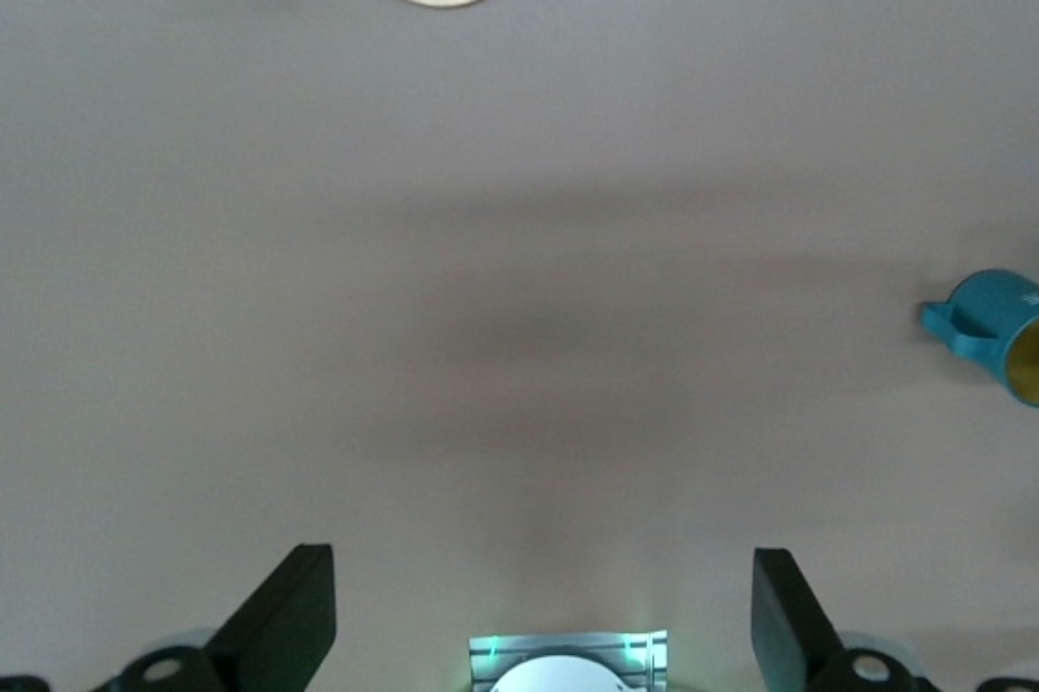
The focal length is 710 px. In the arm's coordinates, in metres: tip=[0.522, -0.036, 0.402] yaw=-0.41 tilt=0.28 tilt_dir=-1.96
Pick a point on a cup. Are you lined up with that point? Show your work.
Cup: at (1014, 335)
Going straight down, the gripper lands at: (572, 178)
Gap right in the image ≈ 0.306 m
Gap up in the image ≈ -0.096 m
Image right, in the arm's axes = (cos(yaw), sin(yaw)) = (cos(-0.41), sin(-0.41)) = (0.917, -0.399)
Image up, in the arm's axes = (-sin(yaw), cos(yaw)) = (0.399, 0.917)
Move = gap right × image right + gap up × image up = 0.306 × (0.917, -0.399) + (-0.096) × (0.399, 0.917) = (0.242, -0.210) m
Target = tip + move = (0.522, -0.036) + (0.242, -0.210) = (0.764, -0.246) m
Distance to move = √(0.242² + (-0.210)²) = 0.320 m
Lined up (within 0.02 m)? 0.320 ≥ 0.02, so no
